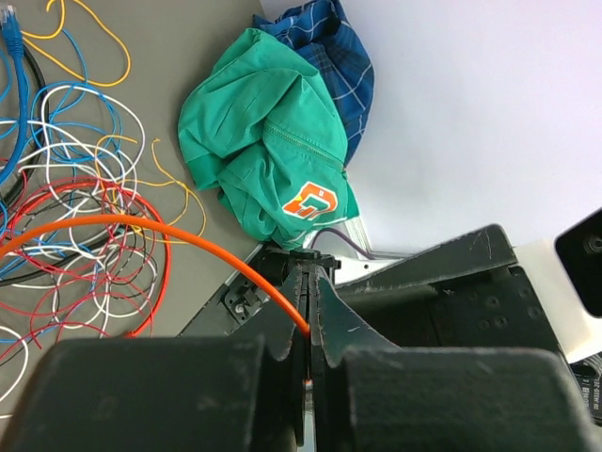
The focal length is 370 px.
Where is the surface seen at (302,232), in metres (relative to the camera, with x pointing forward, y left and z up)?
(0.597, 0.006, -0.009)

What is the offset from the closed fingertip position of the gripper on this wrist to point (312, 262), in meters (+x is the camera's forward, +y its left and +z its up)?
(0.389, -0.009, -0.033)

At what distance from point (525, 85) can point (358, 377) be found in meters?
0.64

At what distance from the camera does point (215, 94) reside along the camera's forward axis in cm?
47.9

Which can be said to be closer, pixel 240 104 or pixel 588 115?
pixel 240 104

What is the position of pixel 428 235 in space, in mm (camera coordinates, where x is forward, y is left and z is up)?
(816, -273, -21)

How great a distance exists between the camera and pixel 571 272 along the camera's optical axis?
0.17 metres

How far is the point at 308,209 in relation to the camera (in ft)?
1.85

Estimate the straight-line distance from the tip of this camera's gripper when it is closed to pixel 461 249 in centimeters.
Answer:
8.2

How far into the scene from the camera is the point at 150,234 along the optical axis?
1.542 ft

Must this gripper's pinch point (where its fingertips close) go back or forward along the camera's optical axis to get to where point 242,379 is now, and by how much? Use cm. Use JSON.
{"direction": "back", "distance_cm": 11.7}

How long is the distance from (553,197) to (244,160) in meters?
0.53

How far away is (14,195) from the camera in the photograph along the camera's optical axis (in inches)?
13.86

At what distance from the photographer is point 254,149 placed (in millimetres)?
506

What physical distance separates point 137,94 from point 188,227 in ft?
0.59

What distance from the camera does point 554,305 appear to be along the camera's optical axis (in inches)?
6.75

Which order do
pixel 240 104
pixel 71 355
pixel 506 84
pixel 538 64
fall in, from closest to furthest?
pixel 71 355
pixel 240 104
pixel 538 64
pixel 506 84

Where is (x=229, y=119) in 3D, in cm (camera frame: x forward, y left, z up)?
(48.7, 10.2, 14.3)

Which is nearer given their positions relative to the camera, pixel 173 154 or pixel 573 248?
pixel 573 248

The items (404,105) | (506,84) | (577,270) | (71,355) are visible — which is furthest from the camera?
(404,105)

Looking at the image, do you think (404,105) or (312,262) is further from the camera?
(404,105)

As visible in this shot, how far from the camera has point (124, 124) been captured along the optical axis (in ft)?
1.44

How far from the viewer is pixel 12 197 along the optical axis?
351 mm

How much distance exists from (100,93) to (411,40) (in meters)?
0.46

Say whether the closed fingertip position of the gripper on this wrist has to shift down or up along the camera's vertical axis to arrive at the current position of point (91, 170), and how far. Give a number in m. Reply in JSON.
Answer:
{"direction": "up", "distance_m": 0.081}

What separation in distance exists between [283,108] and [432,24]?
0.28 m

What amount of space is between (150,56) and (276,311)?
0.47 m
